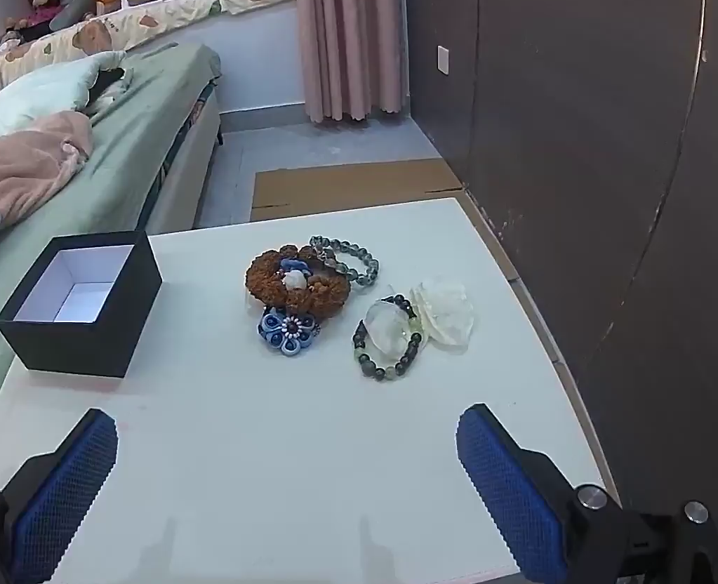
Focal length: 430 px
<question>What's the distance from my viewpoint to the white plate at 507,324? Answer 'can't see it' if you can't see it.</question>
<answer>can't see it</answer>
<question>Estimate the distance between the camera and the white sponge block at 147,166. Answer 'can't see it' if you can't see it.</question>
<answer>can't see it</answer>
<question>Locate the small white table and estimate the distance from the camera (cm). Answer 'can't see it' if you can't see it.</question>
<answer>286,472, 24.7 centimeters</answer>
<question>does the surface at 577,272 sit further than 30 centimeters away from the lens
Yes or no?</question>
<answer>yes</answer>
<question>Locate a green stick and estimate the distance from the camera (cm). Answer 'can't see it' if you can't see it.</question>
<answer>can't see it</answer>
